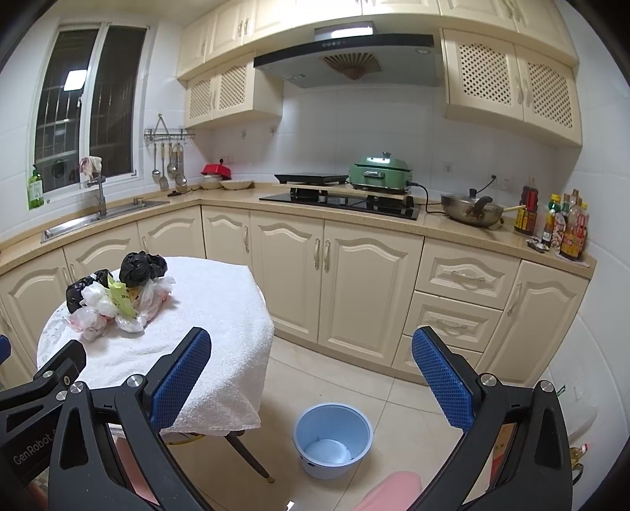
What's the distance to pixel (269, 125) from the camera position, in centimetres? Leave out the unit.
157.7
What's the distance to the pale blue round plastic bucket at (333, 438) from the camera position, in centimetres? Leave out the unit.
75.4
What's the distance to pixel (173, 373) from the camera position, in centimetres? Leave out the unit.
7.6
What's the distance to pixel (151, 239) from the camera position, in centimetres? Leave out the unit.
107.8
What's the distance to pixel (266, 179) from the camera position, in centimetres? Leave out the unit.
174.4
